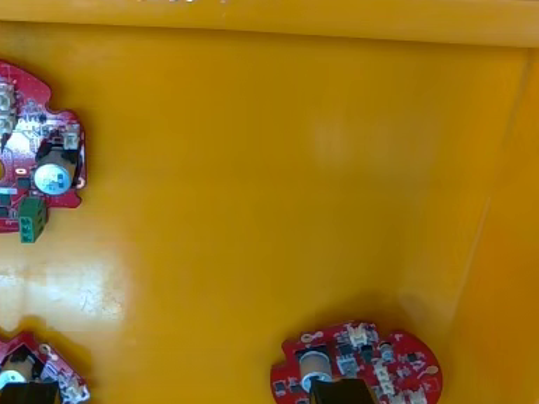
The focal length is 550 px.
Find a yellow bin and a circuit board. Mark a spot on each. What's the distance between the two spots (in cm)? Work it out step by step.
Yellow bin: at (287, 27), depth ≈ 17.1 cm
Circuit board: at (402, 373), depth ≈ 29.0 cm
Offset across the image ≈ 18.0 cm
Depth offset = 29.0 - 17.1 = 11.9 cm
Total distance = √(offset across the image² + depth offset²) = √(18.0² + 11.9²) = 21.6 cm
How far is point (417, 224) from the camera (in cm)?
27.3
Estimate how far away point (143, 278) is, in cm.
27.9
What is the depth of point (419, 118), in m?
0.25
